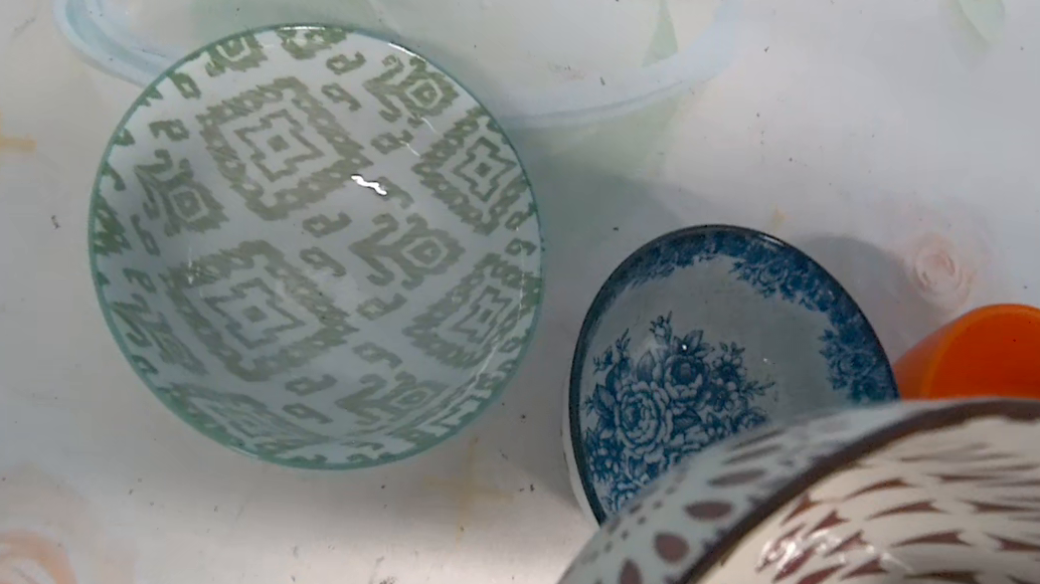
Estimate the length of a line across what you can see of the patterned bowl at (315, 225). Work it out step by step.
Real size ≈ 11.7 cm
Edge pixels: (91, 247), (540, 247)
Size in pixels = 540 - 91 = 449 px
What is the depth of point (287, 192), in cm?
22.2
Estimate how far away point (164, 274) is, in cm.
19.0
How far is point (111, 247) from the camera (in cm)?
16.9
